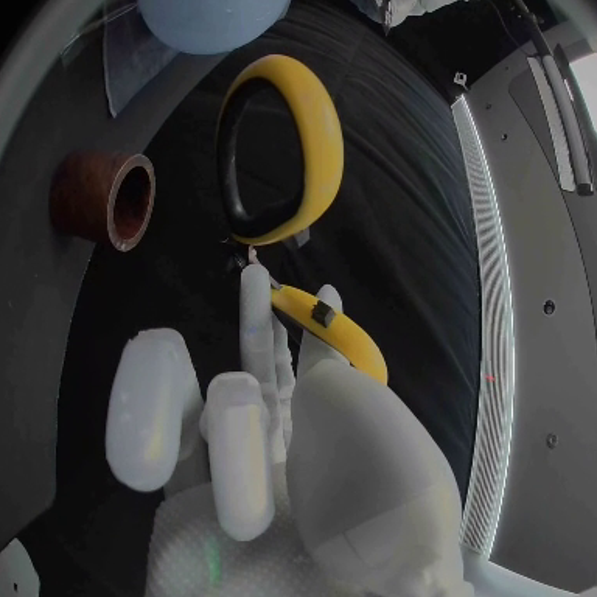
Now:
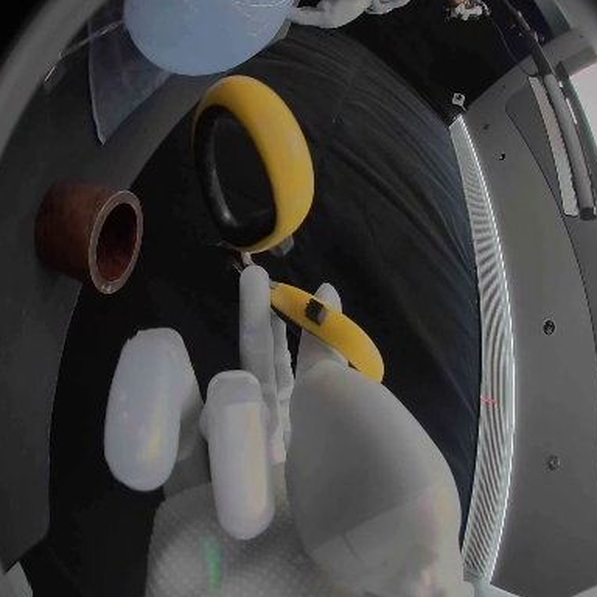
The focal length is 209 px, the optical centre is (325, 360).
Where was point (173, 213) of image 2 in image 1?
[176, 193]
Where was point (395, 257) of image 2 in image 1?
[396, 233]
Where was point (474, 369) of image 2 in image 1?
[475, 346]
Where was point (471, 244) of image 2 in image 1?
[473, 223]
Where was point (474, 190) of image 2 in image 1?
[476, 169]
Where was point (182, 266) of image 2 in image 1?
[186, 244]
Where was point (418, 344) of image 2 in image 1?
[419, 319]
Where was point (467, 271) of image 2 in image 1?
[468, 249]
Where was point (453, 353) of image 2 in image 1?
[453, 330]
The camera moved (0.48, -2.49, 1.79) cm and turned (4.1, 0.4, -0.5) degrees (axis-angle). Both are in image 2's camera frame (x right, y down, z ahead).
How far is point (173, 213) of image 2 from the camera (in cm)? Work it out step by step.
Match in image 1: (176, 193)
Lens distortion: too large to triangulate
Depth ~ 51.9 cm
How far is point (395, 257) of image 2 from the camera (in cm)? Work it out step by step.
Match in image 1: (396, 233)
Lens distortion: too large to triangulate
Depth ~ 93.2 cm
